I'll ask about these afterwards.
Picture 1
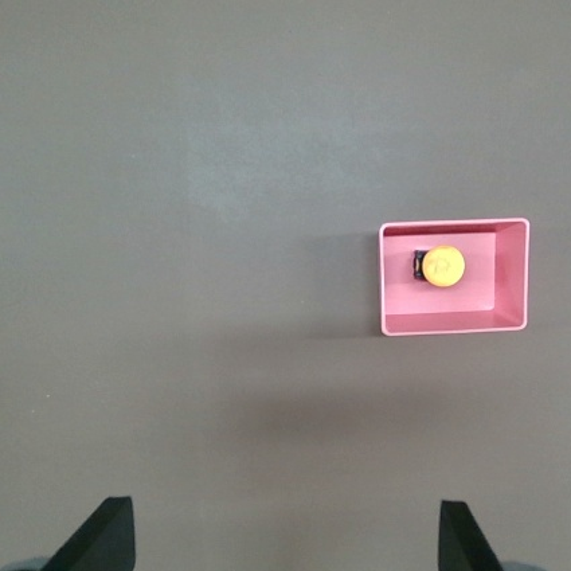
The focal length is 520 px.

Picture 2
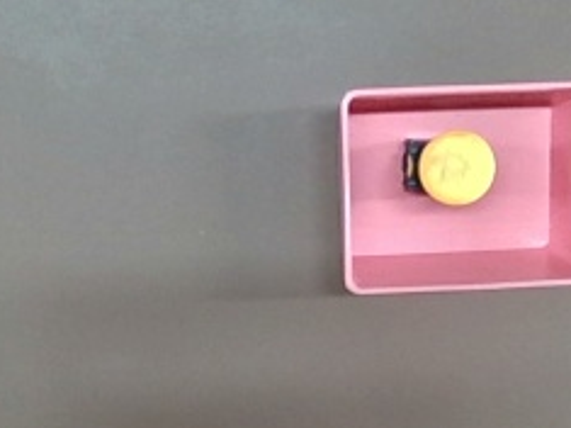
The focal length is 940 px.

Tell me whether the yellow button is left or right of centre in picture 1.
Right.
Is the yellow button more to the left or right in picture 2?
Right.
